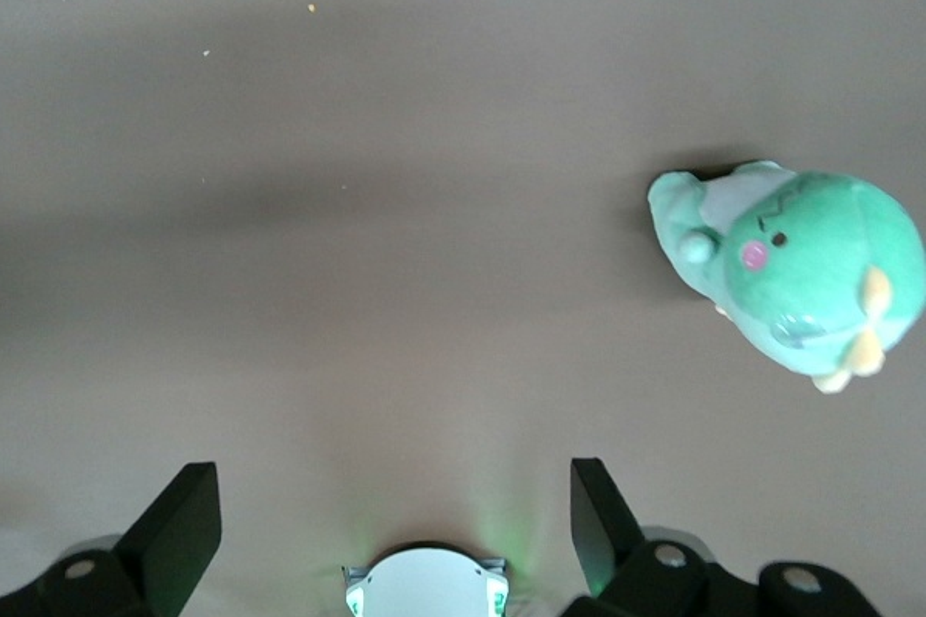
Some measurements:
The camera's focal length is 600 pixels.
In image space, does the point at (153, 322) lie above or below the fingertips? In the photo, the point at (153, 322) is above the fingertips.
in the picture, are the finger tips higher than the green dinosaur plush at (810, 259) No.
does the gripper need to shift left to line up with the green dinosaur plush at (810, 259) No
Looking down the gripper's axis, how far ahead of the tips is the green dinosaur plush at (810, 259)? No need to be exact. 16 centimetres in the pointing direction.
